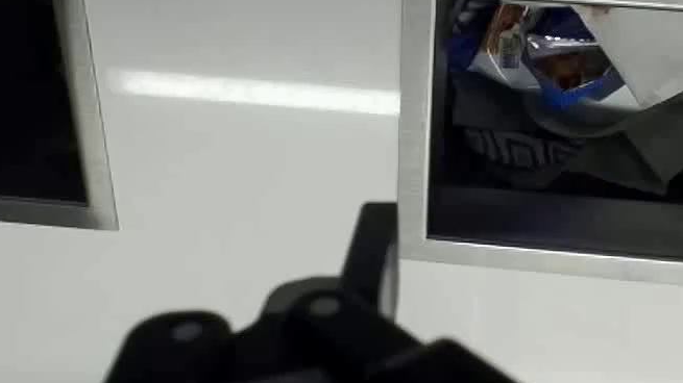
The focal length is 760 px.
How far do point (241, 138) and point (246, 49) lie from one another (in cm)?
5.7

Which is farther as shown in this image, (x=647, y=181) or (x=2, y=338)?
(x=647, y=181)

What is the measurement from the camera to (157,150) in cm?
49.3

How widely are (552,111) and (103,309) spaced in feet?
1.209

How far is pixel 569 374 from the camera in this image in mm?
500

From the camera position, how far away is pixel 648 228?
1.562 feet

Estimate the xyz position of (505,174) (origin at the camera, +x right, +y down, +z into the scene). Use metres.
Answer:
(0.148, -0.015, 0.681)

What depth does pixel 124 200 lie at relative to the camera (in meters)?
0.516

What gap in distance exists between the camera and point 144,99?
1.572 feet

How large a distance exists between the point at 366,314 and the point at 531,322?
0.397m

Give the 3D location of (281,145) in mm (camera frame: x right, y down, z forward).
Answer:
(-35, -28, 471)

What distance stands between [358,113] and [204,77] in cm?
9.2

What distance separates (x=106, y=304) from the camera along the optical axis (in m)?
0.559

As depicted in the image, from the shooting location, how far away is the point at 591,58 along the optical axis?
547 mm

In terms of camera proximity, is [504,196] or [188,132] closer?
[188,132]

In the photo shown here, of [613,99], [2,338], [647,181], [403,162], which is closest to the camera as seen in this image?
[403,162]

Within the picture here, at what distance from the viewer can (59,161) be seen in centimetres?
51.6
